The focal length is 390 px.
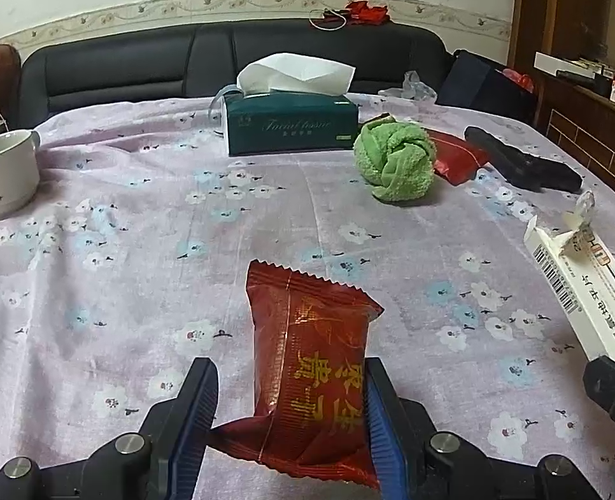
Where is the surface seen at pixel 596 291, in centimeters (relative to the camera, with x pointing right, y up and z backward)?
(12.7, -1.6, -13.7)

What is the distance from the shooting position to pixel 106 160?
379 mm

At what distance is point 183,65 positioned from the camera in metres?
1.297

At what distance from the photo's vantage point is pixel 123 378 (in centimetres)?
17.4

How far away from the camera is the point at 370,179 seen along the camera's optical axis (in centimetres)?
35.5

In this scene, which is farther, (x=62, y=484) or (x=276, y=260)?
(x=276, y=260)

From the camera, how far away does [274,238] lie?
28.5 cm

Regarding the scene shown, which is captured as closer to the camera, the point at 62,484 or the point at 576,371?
the point at 62,484

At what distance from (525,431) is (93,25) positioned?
6.420 ft

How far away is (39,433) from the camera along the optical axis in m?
0.136

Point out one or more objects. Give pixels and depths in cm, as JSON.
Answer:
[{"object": "wrapper", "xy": [312, 371], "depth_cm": 10.1}]

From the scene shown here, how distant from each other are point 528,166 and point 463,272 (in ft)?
0.748

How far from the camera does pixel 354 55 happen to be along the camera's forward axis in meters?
1.326

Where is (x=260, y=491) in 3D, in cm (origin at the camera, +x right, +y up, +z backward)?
(-1.8, -9.7, -13.5)

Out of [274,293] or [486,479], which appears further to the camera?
[274,293]

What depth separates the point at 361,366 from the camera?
4.13 inches

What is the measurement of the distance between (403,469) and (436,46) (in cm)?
160.6

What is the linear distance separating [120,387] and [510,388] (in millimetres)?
203
